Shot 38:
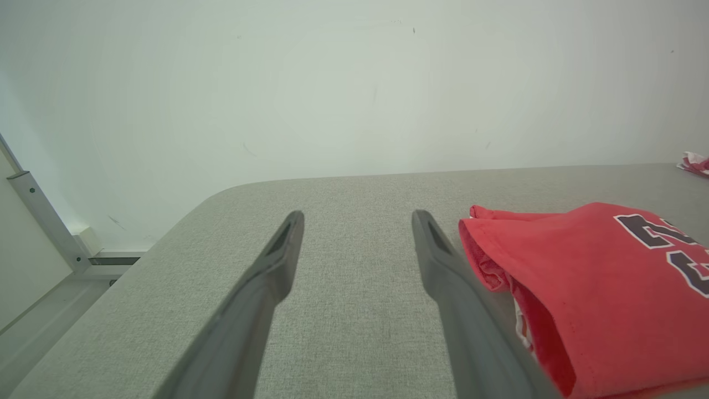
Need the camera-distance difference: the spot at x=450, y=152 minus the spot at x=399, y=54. About 9.5 centimetres
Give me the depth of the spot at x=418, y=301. About 24.1 centimetres
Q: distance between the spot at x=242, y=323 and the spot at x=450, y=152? About 68.0 centimetres
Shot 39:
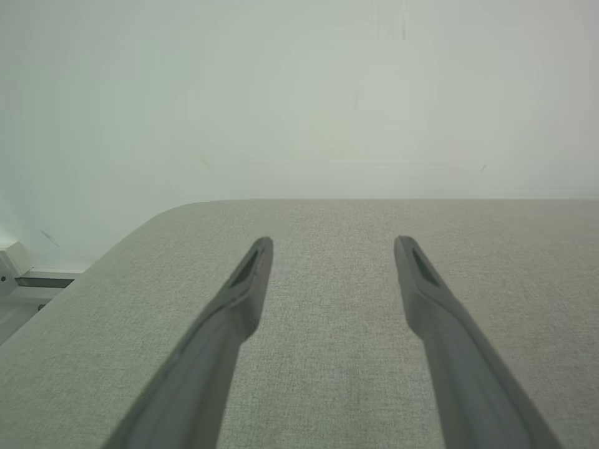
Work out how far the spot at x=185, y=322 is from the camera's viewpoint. About 27.1 centimetres
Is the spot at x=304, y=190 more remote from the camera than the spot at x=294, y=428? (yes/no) Yes
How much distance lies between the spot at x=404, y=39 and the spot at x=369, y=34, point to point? About 6.4 centimetres
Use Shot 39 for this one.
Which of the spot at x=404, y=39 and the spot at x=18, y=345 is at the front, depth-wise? The spot at x=18, y=345
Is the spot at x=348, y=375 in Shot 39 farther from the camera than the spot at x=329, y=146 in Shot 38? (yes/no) No
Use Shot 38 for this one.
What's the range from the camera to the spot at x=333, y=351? About 21.1 centimetres
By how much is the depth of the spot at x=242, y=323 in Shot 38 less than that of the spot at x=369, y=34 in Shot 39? 47.6 centimetres
